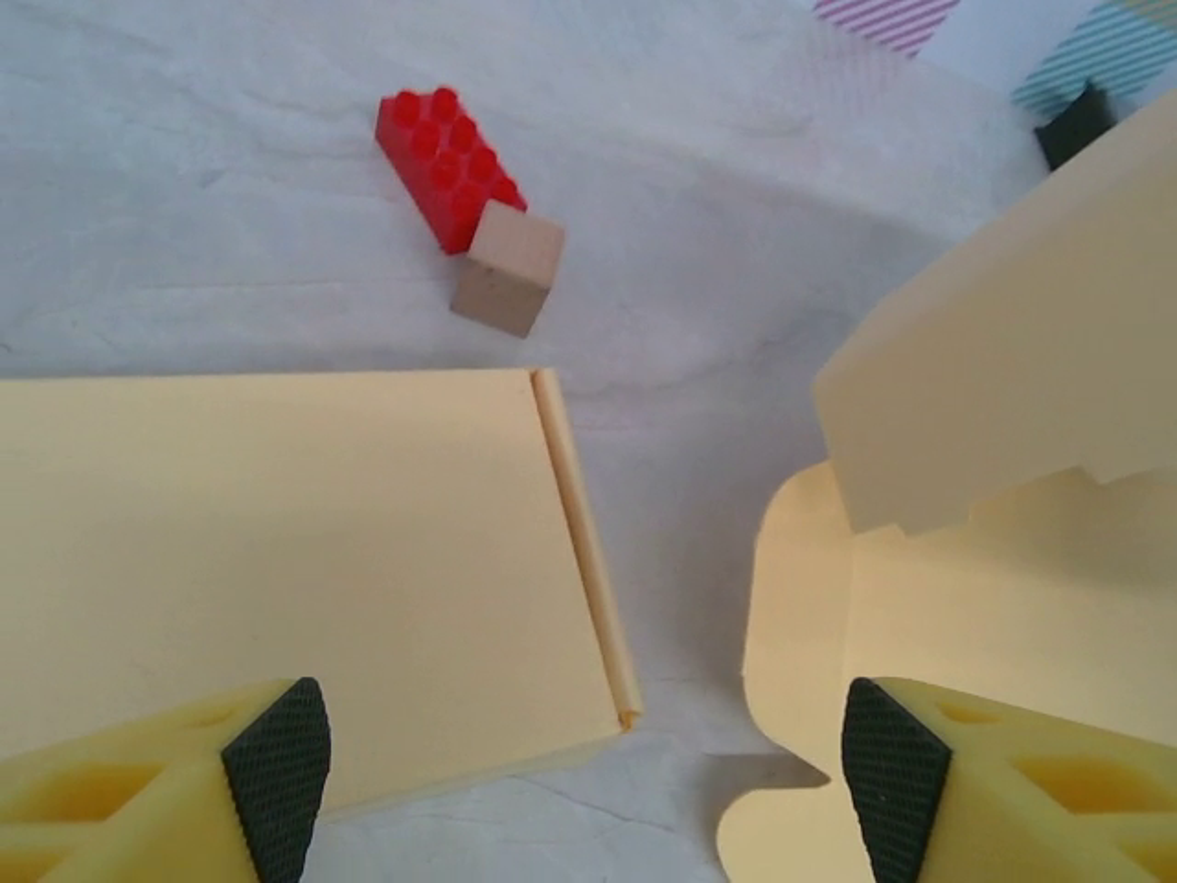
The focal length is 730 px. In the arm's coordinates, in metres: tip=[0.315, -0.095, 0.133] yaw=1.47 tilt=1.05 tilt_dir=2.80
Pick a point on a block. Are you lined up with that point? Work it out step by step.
Block: at (517, 249)
Going straight down, the gripper lands at: (448, 783)
Error right in the picture: about 0.009 m
Error up in the picture: about 0.167 m
Picture right, in the arm's axes = (cos(yaw), sin(yaw)) = (cos(1.47), sin(1.47)) = (0.101, 0.995)
Picture up, in the arm's axes = (-sin(yaw), cos(yaw)) = (-0.995, 0.101)
Move = error right * picture right + error up * picture up = 0.009 * (0.101, 0.995) + 0.167 * (-0.995, 0.101) = (-0.165, 0.026) m
New position = tip + move = (0.315, -0.095) + (-0.165, 0.026) = (0.150, -0.069) m
Distance to move = sqrt((-0.165)^2 + 0.026^2) = 0.167 m
Lined up (within 0.02 m)? 0.167 >= 0.02, so no
